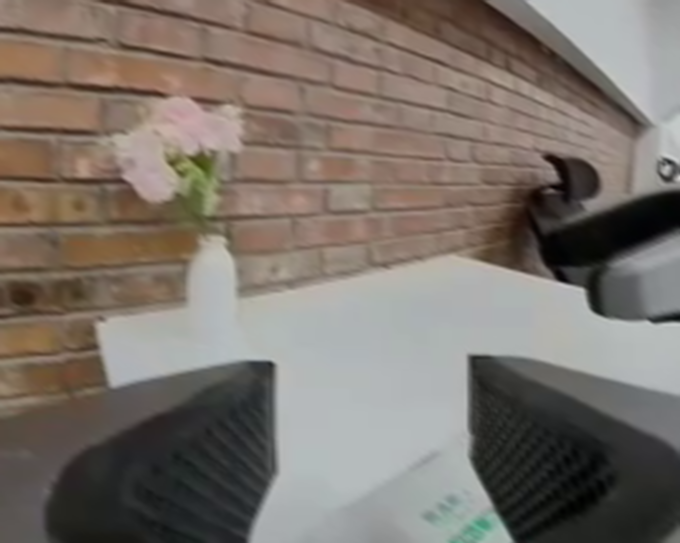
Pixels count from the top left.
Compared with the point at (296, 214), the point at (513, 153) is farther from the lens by 44.4 cm.
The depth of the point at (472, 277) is 81.2 cm.
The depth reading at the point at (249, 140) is 57.4 cm.
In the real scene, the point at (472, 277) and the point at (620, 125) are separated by 211.8 cm, point to point.
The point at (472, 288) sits 74.7 cm from the camera.
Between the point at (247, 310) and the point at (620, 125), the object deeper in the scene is the point at (620, 125).
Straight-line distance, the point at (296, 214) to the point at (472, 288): 37.8 cm.
